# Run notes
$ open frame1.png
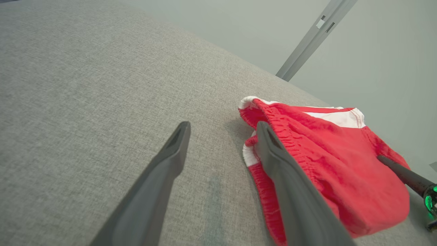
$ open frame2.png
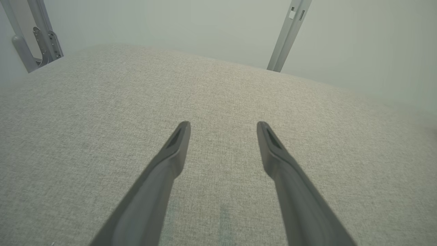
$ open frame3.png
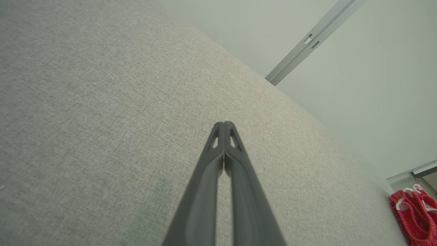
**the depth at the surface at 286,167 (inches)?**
9.5in.

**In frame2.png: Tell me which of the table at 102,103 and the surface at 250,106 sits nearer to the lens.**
The table at 102,103.

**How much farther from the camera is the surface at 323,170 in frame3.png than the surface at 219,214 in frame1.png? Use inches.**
6.6in.

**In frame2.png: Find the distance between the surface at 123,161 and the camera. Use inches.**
6.6in.

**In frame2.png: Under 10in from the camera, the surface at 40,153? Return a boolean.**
True

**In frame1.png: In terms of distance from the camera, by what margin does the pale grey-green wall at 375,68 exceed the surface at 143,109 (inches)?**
17.6in.

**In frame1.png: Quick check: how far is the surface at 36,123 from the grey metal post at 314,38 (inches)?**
28.2in.

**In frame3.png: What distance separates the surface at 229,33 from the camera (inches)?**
26.4in.

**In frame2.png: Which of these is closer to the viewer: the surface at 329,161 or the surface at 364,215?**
The surface at 364,215.

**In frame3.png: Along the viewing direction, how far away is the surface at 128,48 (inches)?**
8.3in.

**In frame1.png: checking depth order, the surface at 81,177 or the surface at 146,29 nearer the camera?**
The surface at 81,177.

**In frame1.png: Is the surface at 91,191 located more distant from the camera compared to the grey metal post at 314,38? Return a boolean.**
False

